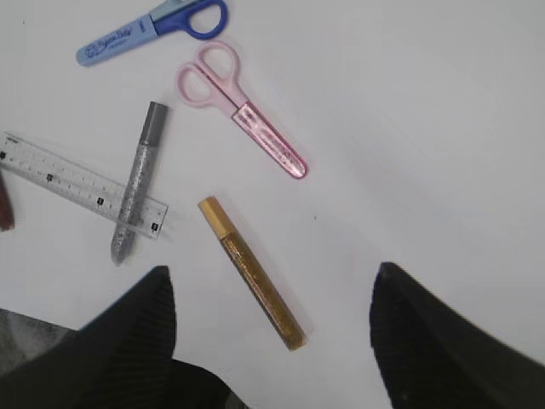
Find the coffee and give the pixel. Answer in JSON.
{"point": null}

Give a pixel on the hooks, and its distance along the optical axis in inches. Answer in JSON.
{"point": null, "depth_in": null}

